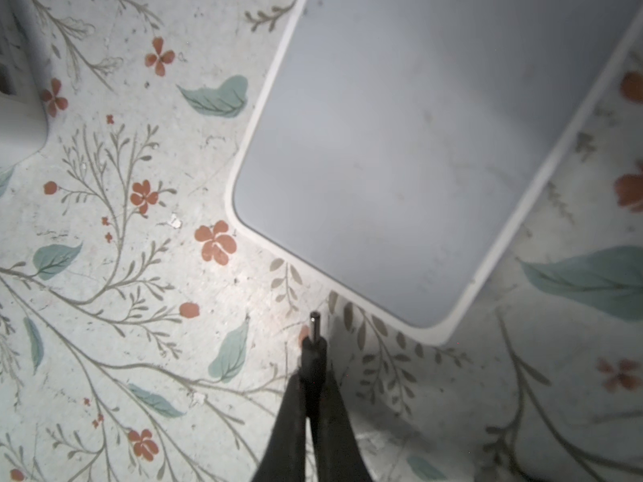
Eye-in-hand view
### what is distance of the white square switch @ (x=422, y=146) to the camera
Reply in plain English.
Somewhere near 8.3 cm.

### From where this photo was taken, how far away is the small black metal-tipped plug @ (x=314, y=333)? Reply in plain English.
That's 8.9 cm.

### Could you estimate how far the spot at (x=198, y=213) is from the camera? Reply in plain English.
About 10.2 cm from the camera.

### What distance separates the spot at (x=232, y=77) from the camera? Reply in plain English.
The depth is 9.4 cm.

### The white square switch @ (x=422, y=146) and the small black metal-tipped plug @ (x=314, y=333): distance? Reply in plain English.
Estimated: 6.5 cm.

### Distance of the spot at (x=566, y=78) from the lens? Reply in plain English.
Maybe 7.4 cm.

